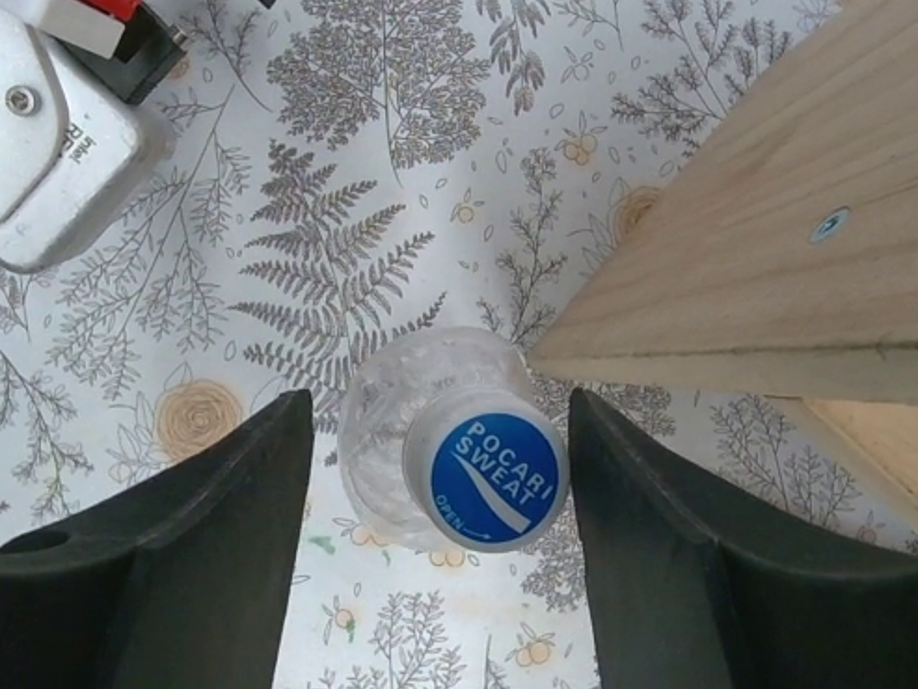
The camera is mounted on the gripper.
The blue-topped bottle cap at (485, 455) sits 0.017 m from the gripper's fingertips.
